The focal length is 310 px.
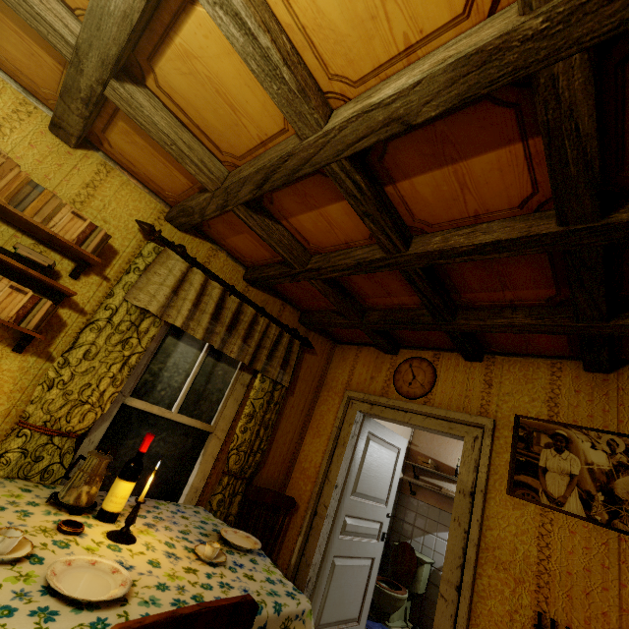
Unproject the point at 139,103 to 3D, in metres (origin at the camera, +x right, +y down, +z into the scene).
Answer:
(-0.89, -1.07, 1.60)

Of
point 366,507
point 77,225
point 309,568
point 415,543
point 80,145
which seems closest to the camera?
point 77,225

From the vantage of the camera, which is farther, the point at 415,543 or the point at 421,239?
the point at 415,543

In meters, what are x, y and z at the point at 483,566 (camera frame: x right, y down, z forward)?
(1.17, 1.75, 2.18)

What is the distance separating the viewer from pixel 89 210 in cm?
219

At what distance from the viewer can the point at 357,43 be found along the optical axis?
1.13m

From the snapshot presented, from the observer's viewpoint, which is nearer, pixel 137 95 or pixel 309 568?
pixel 137 95

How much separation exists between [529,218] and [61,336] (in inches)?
111

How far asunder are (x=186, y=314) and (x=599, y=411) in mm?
3090

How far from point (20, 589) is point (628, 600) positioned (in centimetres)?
289

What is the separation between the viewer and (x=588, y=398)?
2291 millimetres

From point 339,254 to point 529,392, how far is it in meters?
1.90

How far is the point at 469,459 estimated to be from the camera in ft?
8.34

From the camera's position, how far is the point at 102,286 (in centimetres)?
224

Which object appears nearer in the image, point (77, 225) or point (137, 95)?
point (137, 95)

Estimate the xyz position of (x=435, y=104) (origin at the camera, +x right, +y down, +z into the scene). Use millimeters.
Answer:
(427, -738, 1105)

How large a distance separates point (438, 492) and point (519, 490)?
9.31 ft

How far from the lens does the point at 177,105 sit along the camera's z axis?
5.44ft

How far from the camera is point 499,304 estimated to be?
220 centimetres

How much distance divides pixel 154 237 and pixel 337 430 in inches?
101

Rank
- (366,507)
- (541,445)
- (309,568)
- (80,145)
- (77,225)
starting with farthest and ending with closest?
(366,507), (309,568), (541,445), (80,145), (77,225)

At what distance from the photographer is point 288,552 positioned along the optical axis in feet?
10.1

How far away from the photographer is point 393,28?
1.06m
